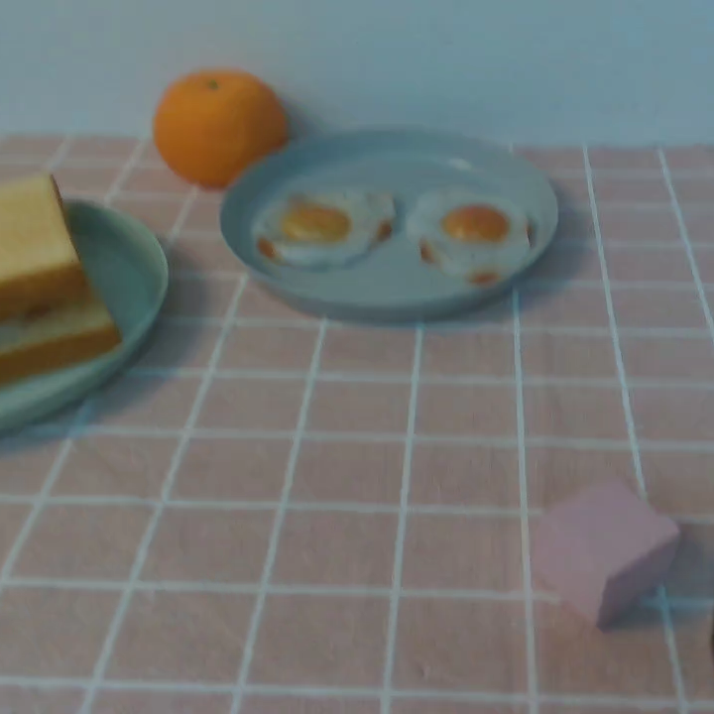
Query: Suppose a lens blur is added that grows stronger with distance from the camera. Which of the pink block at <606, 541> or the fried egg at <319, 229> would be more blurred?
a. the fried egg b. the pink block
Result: a. the fried egg
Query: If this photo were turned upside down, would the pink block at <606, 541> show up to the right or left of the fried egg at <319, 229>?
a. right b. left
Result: b. left
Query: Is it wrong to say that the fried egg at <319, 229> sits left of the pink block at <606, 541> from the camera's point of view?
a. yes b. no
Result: b. no
